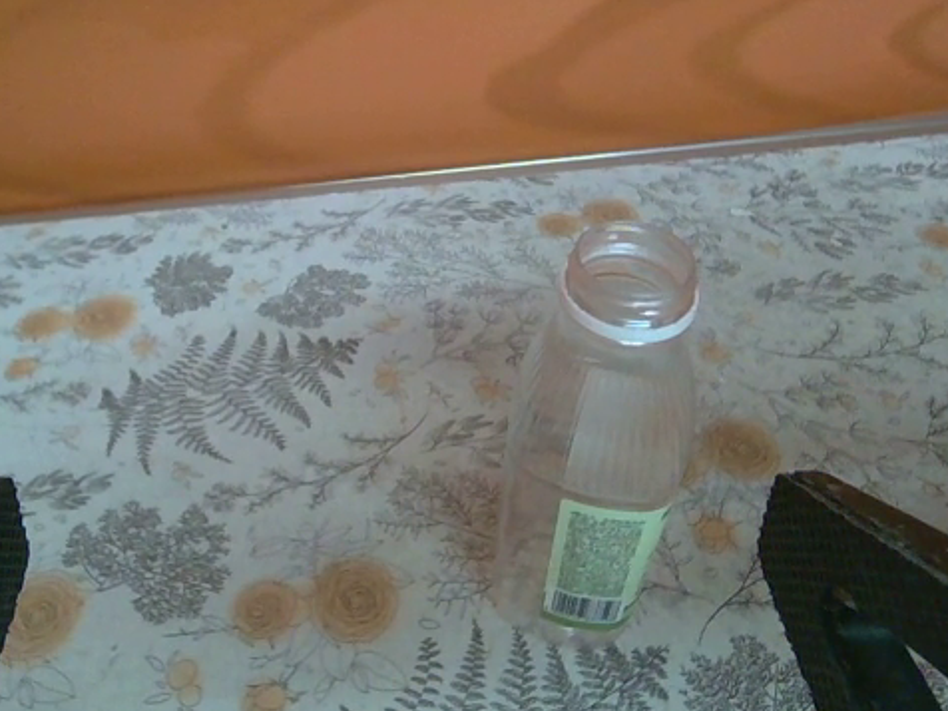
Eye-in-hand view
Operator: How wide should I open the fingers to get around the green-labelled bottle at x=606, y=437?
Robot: 58 millimetres
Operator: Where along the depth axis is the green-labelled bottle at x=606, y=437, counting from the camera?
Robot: 241 millimetres
